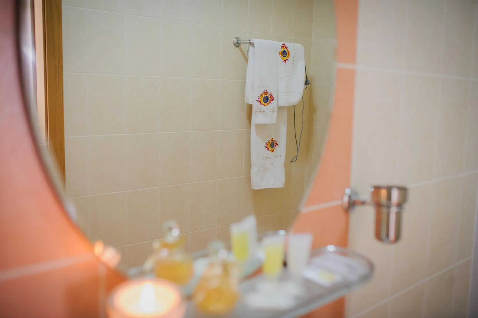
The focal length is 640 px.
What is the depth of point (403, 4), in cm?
149.1
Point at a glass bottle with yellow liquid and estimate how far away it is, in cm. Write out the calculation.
Location: (217, 283)
Endpoints: (213, 313), (222, 243)
Size in the image = √((222 − 213)² + (313 − 243)²) = 71 px
Real size ≈ 11.5 cm
Distance = focal length × real size / size in the image = 640 × 11.5 / 71 = 103.7 cm
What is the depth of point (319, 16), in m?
1.234
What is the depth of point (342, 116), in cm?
135.0
